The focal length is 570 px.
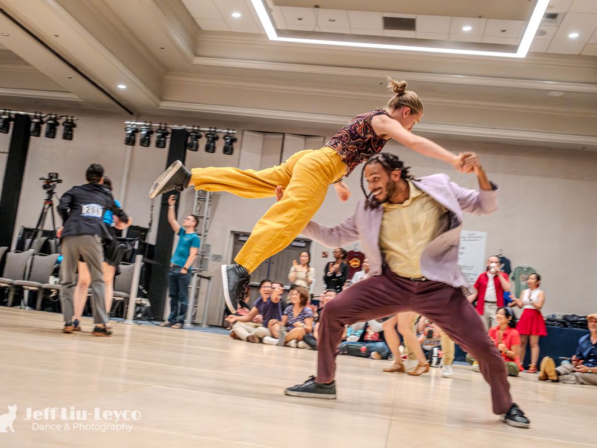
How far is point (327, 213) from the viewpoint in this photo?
11591 millimetres

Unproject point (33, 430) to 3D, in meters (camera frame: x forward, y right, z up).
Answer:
(1.39, -0.64, -0.50)

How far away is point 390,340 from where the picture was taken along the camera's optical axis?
5.35 meters

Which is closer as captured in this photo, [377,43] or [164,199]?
[377,43]

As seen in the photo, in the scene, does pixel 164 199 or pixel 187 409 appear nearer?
pixel 187 409

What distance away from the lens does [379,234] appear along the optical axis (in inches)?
106

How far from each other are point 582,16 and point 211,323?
328 inches

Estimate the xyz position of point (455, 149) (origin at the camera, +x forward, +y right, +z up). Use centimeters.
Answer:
(1134, 315, 149)

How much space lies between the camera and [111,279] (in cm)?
625

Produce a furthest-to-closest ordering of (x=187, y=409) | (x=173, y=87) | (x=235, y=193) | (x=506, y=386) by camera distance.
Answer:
(x=173, y=87) → (x=235, y=193) → (x=506, y=386) → (x=187, y=409)

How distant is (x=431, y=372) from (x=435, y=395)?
2.53 metres

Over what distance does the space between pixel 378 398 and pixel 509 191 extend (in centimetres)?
912

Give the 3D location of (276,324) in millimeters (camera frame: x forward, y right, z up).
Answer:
(7849, -308, -1386)

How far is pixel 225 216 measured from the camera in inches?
465

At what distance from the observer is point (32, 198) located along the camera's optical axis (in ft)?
40.7

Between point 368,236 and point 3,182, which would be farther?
point 3,182

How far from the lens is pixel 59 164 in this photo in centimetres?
1247

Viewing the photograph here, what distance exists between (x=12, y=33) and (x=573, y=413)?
9.22 m

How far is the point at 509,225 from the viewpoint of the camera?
11.0 metres

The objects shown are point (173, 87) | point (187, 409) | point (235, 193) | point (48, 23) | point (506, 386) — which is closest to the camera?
point (187, 409)

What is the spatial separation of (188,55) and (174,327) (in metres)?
4.78

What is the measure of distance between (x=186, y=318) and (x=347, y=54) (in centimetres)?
528

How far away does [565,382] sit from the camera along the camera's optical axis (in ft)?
22.3
